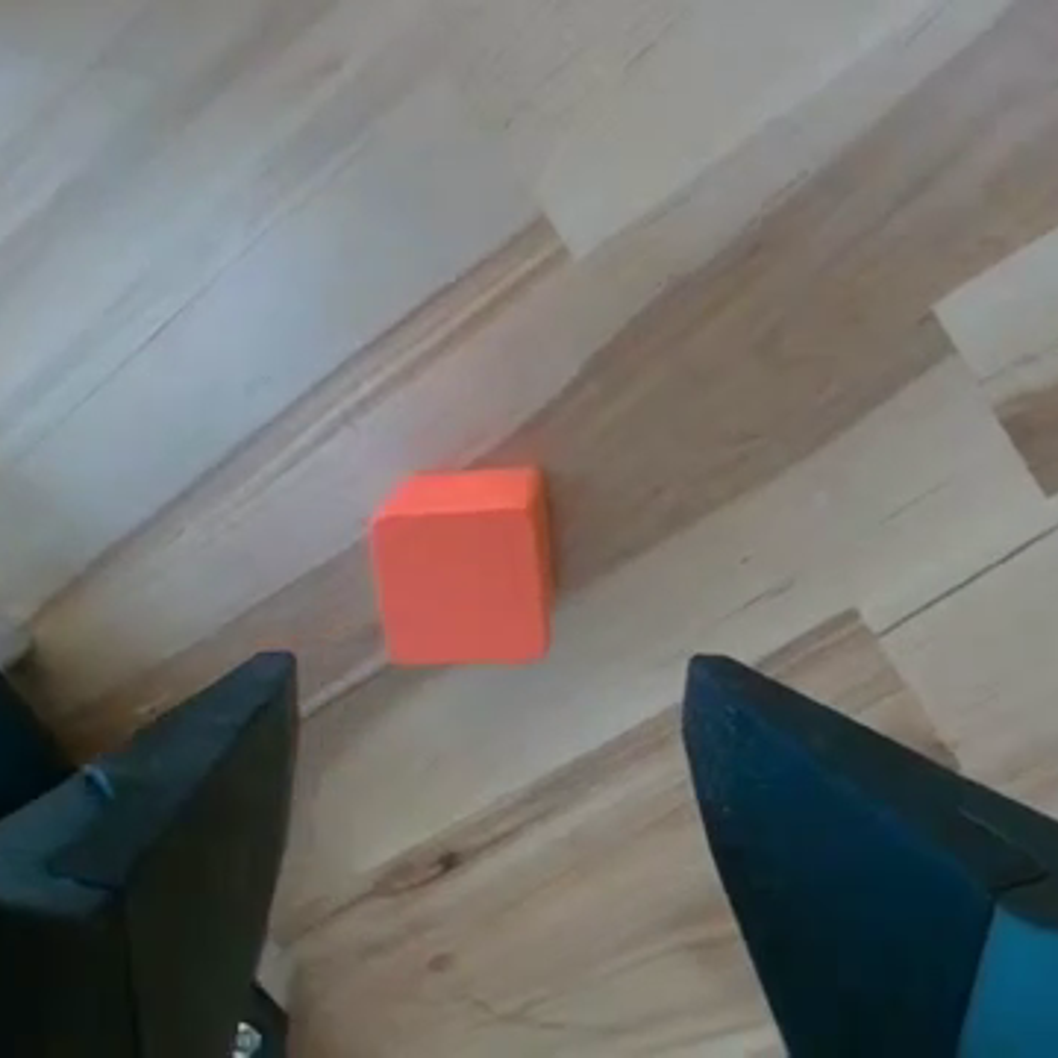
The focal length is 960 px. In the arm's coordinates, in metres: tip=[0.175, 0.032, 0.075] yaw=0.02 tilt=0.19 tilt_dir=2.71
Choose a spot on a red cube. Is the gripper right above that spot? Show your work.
Red cube: pixel (462, 565)
Where the gripper would land: (538, 553)
Offset right in the image ≈ -0.014 m
Offset up in the image ≈ -0.003 m
Image right, in the arm's axes = (cos(yaw), sin(yaw)) = (cos(0.02), sin(0.02)) = (1.000, 0.020)
Image up, in the arm's axes = (-sin(yaw), cos(yaw)) = (-0.020, 1.000)
Move = offset right · image right + offset up · image up = -0.014 · (1.000, 0.020) + (-0.003) · (-0.020, 1.000) = (-0.014, -0.003) m
Goal = tip + move = (0.175, 0.032) + (-0.014, -0.003) = (0.161, 0.029) m
Distance to move = √((-0.014)² + (-0.003)²) = 0.014 m
Lined up (within 0.02 m)? 0.014 < 0.02, so yes
